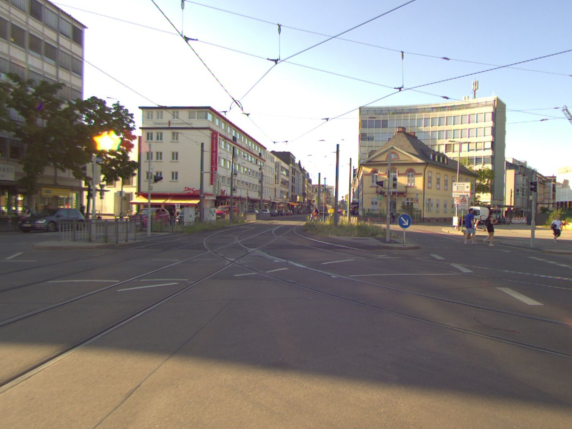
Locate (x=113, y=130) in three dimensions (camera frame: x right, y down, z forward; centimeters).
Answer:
(-1547, -726, 3719)

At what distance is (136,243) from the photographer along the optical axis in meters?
16.6

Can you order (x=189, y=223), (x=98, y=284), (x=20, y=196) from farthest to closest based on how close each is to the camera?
(x=20, y=196), (x=189, y=223), (x=98, y=284)

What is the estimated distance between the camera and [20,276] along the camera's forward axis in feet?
29.2

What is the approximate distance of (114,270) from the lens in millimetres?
9623

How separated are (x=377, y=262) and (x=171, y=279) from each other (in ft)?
18.9

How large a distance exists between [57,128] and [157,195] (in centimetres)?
3136

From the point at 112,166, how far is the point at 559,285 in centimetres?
3721

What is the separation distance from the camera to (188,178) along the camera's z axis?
60.0 meters

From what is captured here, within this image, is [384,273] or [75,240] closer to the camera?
[384,273]

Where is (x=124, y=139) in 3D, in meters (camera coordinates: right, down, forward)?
(-15.29, -6.95, 39.34)

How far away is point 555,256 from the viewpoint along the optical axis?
1362 cm

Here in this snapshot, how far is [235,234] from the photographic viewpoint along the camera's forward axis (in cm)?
2283

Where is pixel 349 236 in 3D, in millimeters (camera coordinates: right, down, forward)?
(3522, 1169, 21811)

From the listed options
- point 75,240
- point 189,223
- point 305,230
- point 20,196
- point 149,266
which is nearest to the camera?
point 149,266

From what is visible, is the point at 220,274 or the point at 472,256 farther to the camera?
the point at 472,256

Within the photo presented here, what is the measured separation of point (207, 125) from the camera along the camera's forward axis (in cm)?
5937

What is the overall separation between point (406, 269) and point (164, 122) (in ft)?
185

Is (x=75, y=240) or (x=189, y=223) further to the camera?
(x=189, y=223)

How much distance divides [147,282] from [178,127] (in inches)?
2158

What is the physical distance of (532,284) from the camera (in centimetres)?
835

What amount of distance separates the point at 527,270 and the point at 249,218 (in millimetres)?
35804

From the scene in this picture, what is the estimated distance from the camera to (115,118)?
39.3 m
